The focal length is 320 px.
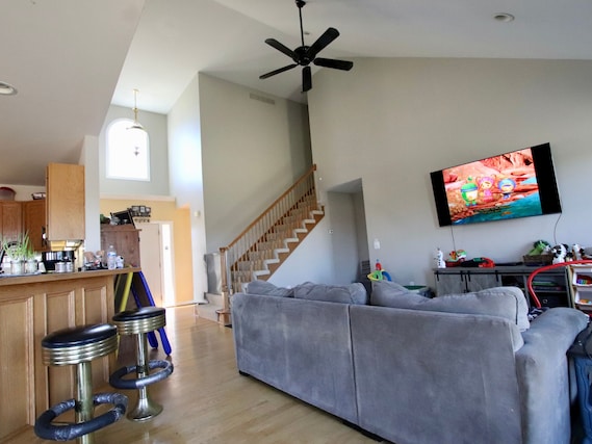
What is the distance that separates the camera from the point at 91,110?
3175mm

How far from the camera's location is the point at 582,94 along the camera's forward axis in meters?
3.96

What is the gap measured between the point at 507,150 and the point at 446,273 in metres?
1.94

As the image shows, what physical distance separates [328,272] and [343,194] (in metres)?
1.90

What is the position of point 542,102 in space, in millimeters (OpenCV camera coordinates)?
(3197, -1553, 4252)

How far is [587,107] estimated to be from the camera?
3.93m

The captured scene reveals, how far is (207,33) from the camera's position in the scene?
5.91m

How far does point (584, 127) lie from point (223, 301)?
228 inches

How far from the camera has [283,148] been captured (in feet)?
28.0

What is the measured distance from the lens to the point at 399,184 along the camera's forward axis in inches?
229

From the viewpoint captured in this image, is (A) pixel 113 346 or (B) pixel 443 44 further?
(B) pixel 443 44

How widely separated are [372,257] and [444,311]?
180 inches

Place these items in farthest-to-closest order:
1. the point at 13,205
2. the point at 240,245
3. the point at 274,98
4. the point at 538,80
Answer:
the point at 274,98 > the point at 240,245 > the point at 13,205 > the point at 538,80

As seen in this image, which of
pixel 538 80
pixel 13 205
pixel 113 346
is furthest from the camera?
pixel 13 205

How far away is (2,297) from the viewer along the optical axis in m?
2.12

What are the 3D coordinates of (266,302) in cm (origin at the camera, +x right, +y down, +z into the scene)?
(-24, 66, 268)

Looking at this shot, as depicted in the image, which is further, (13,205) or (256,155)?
(256,155)

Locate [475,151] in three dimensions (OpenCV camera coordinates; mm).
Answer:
(2682, -1055, 4873)

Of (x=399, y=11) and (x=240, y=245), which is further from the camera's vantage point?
(x=240, y=245)

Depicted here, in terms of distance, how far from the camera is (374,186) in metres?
6.18

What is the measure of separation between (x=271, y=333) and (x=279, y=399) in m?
0.49

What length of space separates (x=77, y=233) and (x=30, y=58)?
2.04m

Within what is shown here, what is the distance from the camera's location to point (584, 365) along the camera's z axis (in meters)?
1.49
